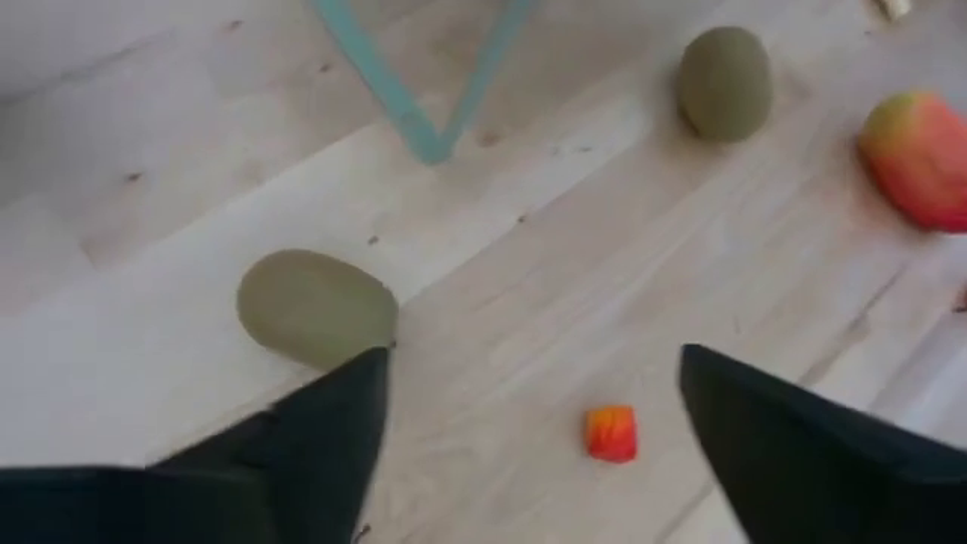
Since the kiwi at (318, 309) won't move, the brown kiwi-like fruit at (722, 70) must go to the left in the image to meet it.
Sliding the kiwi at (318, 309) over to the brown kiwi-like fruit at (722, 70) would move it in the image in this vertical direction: up.
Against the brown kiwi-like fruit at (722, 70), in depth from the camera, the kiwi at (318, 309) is closer.
